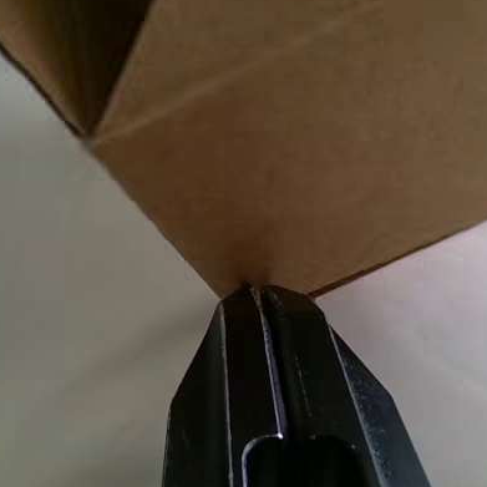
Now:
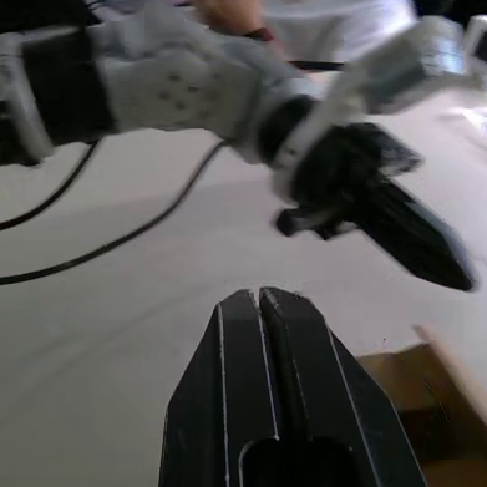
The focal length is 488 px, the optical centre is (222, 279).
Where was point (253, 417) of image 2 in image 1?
on the gripper
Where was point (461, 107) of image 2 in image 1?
out of view
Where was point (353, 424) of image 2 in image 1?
on the gripper
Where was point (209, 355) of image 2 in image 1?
on the gripper
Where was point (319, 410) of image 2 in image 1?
on the gripper
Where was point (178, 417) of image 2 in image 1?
on the gripper
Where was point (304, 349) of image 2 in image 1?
on the gripper
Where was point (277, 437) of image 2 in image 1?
on the gripper
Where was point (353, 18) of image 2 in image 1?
out of view
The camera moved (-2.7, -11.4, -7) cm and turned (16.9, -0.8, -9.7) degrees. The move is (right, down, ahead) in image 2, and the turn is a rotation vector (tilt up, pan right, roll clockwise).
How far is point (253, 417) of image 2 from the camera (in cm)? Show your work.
Same point in image 1: it moves with the camera, so can't triangulate
Depth ≈ 6.1 cm
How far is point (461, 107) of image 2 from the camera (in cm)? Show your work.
Same point in image 1: out of view, so can't triangulate
Depth ≈ 57.9 cm
